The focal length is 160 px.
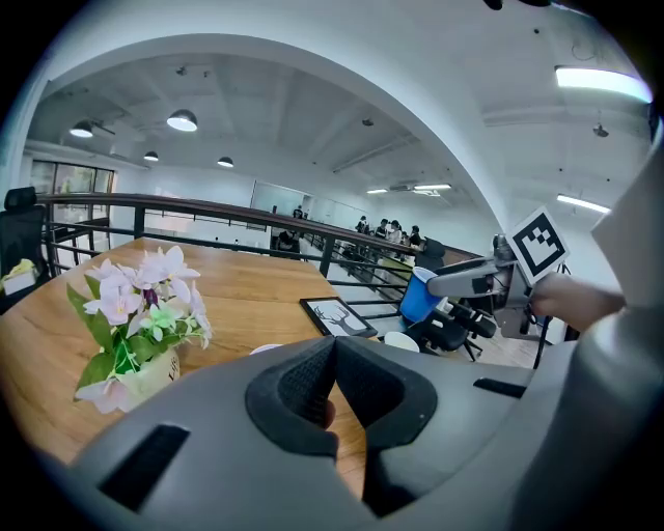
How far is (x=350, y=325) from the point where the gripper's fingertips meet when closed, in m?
0.338

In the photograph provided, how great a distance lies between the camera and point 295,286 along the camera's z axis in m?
0.578

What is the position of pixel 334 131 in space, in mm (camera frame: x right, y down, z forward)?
(57, -3510, 3470)

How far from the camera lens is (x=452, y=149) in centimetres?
126.4

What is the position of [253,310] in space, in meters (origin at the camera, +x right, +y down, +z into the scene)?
(-0.205, 0.126, 0.374)

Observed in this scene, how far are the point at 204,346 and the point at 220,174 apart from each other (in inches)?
249.02

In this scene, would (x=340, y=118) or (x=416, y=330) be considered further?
(x=340, y=118)

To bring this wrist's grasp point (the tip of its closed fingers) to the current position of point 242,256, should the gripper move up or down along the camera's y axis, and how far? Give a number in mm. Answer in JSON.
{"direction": "up", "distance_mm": 81}

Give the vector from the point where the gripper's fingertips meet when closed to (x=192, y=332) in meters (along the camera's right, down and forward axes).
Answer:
(-0.165, 0.026, 0.023)

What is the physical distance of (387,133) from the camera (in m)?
3.078

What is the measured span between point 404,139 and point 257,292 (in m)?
4.511

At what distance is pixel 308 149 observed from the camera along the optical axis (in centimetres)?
459.7

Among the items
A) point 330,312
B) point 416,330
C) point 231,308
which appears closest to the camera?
point 231,308

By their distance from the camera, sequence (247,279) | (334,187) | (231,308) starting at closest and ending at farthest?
1. (231,308)
2. (247,279)
3. (334,187)

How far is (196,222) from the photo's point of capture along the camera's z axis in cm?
434.1

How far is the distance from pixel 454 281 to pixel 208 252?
0.885 metres

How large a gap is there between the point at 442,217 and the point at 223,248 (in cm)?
586.6

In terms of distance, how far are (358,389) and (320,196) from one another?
20.657 ft

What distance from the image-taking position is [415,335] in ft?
3.947

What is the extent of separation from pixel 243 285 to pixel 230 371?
484 mm

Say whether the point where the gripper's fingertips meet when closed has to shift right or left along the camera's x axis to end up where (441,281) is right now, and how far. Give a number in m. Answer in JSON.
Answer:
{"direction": "right", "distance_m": 0.136}

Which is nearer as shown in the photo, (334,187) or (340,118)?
(340,118)

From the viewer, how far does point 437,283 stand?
0.613ft

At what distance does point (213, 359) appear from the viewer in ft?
0.677

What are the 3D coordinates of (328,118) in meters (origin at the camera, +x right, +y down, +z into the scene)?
(-0.099, -3.486, 3.010)

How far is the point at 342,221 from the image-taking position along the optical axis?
6065mm

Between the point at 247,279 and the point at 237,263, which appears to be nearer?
the point at 247,279
